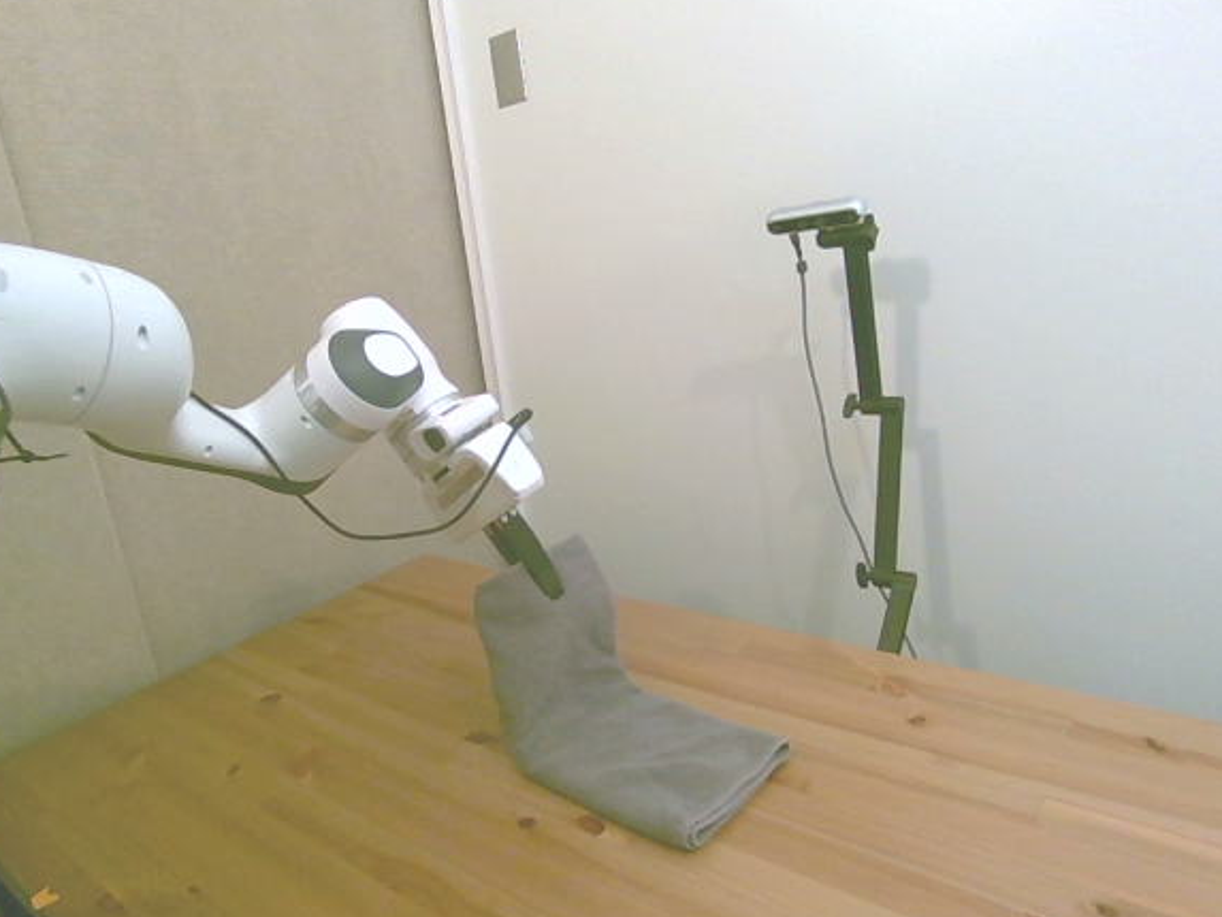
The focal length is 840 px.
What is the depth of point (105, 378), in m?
0.523
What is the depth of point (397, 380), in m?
0.726
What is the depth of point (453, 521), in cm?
88.3
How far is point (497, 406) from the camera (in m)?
0.770
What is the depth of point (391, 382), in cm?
72.0
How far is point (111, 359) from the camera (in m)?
0.521
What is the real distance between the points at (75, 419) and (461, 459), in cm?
32.4
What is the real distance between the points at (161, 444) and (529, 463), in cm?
29.8
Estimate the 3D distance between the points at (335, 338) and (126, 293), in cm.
20.0
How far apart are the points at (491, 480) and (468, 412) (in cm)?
6.6
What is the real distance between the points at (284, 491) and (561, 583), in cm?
27.6
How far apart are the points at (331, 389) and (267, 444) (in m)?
0.088
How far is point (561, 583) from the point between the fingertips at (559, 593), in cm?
1.2
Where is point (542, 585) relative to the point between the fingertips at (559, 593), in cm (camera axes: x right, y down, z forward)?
-1.7, -1.0, -0.8
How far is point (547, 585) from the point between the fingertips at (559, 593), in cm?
2.1
